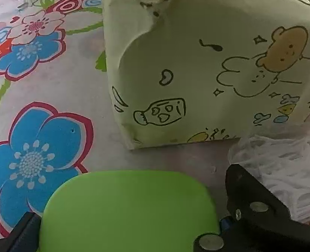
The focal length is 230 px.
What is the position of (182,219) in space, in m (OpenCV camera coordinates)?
(0.014, 0.044, 0.104)

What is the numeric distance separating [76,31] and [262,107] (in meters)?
0.186

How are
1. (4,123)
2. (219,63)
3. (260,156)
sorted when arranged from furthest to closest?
(4,123), (260,156), (219,63)

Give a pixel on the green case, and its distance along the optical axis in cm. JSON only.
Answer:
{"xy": [130, 242], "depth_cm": 9.4}

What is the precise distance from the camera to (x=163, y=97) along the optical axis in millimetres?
94

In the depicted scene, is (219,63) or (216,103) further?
(216,103)

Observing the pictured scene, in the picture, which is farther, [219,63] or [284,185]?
[284,185]

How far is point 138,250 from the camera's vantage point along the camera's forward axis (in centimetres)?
9.3

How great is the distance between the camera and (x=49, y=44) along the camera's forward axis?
197 millimetres

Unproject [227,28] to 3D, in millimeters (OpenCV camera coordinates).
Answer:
(24, -31, 67)

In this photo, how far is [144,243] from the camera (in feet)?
0.311

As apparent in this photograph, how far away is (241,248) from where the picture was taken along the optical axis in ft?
0.197

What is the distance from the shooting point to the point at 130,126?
0.360ft

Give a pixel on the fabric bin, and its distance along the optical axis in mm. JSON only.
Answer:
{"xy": [220, 47], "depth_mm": 74}

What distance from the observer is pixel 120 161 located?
13.2 centimetres

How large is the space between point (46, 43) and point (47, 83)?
2.46 inches

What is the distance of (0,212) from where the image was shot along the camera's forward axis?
10.7 centimetres

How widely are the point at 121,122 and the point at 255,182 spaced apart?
0.068 meters
